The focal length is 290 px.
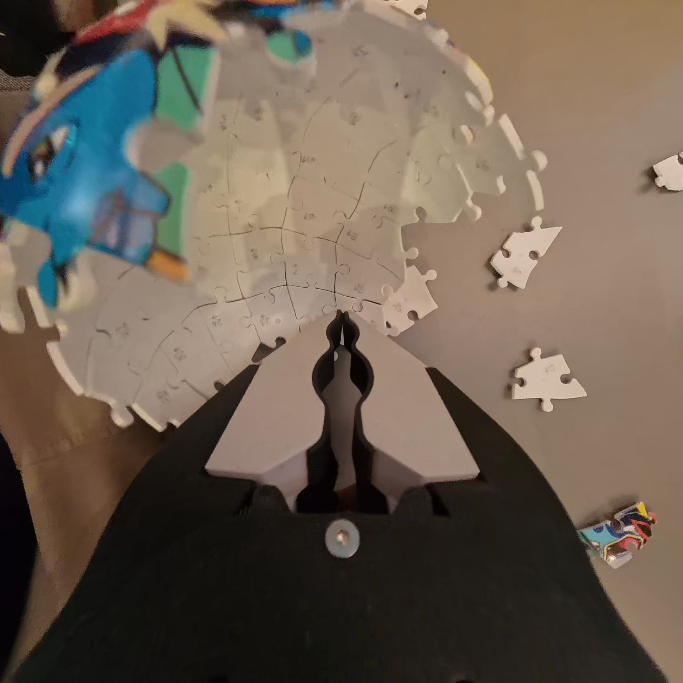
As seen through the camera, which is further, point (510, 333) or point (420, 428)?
point (510, 333)

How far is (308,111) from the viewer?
7.9cm

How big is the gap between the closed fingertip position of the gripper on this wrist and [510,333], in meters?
0.095

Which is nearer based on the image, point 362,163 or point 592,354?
point 362,163

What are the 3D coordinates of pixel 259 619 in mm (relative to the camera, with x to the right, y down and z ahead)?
(-12, 40, 41)

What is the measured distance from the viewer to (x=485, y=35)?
169 millimetres

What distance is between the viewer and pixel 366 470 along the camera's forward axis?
0.076 meters

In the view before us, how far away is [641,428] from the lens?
0.159 meters

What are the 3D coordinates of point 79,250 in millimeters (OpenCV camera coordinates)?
(-43, -15, 47)

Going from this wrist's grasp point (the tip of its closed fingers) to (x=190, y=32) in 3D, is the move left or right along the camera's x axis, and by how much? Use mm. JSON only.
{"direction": "left", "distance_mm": 23}

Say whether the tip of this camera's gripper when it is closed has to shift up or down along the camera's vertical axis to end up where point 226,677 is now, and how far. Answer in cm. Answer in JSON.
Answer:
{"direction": "down", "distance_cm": 5.8}

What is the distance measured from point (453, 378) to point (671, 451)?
0.128 meters

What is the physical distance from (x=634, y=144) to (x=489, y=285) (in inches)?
4.85

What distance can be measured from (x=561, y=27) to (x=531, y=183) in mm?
185

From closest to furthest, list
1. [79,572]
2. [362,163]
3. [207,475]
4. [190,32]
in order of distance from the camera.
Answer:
1. [190,32]
2. [207,475]
3. [362,163]
4. [79,572]

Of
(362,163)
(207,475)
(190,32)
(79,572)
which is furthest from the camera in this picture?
(79,572)

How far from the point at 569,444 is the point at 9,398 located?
11.47 inches

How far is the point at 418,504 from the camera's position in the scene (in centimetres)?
5.8

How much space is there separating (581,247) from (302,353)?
174 mm

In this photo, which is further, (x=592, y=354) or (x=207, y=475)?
(x=592, y=354)

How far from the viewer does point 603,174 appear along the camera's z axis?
0.548ft

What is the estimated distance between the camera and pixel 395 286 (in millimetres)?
144

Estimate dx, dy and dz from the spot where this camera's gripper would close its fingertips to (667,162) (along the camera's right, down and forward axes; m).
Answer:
(0.188, -0.089, 0.013)

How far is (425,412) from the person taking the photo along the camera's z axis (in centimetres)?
7.9

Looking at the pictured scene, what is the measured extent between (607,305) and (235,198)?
20.1 cm

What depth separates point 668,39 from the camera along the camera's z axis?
17.3 cm

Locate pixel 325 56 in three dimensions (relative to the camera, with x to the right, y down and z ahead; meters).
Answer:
(-0.003, -0.062, 0.063)
